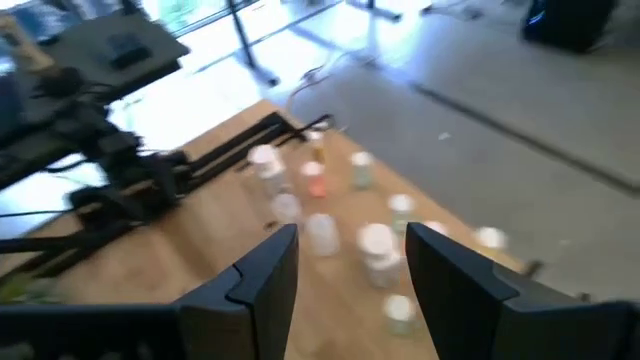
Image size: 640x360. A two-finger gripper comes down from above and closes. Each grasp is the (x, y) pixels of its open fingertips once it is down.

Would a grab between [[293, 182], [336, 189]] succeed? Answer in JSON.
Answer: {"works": true}

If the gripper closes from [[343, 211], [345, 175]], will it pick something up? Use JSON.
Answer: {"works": false, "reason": "misses"}

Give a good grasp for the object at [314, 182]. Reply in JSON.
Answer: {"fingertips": [[301, 185], [330, 177]]}

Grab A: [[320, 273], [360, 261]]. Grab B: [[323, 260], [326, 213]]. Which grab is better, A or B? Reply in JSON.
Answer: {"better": "B", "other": "misses"}

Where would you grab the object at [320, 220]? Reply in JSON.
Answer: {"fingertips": [[304, 241], [342, 230]]}

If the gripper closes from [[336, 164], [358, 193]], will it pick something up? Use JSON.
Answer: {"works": false, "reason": "slips"}

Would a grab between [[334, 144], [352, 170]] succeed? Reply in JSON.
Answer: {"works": false, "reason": "finger_hits_object"}

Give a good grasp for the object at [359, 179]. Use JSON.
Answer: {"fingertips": [[347, 171], [378, 172]]}

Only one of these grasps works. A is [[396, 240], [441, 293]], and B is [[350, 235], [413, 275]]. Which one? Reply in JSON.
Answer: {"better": "B", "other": "finger_hits_object"}

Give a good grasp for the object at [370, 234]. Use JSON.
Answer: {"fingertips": [[352, 254], [408, 255]]}

